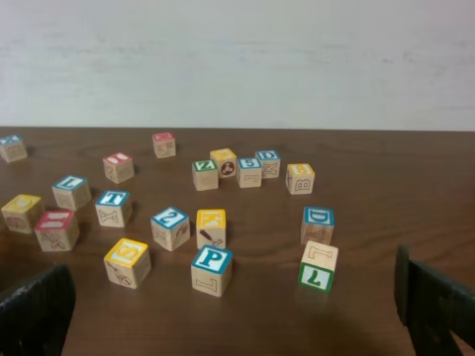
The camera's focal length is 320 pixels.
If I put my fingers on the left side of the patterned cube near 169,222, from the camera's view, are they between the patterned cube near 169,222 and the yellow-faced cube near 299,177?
no

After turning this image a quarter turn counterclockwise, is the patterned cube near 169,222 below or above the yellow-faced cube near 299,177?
below

